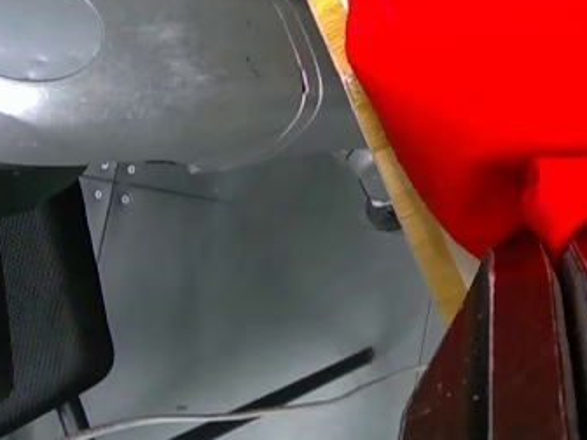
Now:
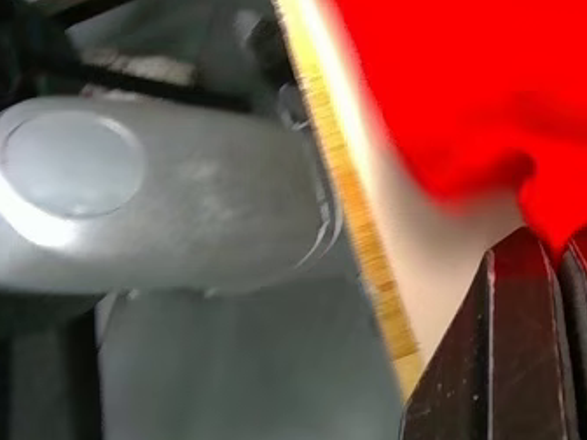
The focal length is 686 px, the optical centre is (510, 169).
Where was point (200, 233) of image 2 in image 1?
[170, 98]
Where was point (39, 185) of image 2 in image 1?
out of view
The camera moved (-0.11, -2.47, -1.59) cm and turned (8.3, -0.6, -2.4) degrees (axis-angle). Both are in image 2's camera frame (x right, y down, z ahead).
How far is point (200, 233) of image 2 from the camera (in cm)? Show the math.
Same point in image 1: (170, 98)
Lens distortion: small
Corrected for the turn = (170, 98) rotated by (-8.3, 0.6, 2.4) degrees = (182, 184)
Disparity in y = 184 - 233 = -49 px
Pixels from centre = 184 - 169 = 15 px
Depth = (focal length × move down - pixels from centre × move ahead) / disparity = (686 × (-2.47) - 15 × (-1.59)) / (-49) = (-1694.42 - (-23.85)) / (-49) = -1670.57 / (-49) = 34.1 cm
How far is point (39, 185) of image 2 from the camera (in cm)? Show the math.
Same point in image 1: out of view, so can't triangulate
Estimated depth ≈ 28.5 cm
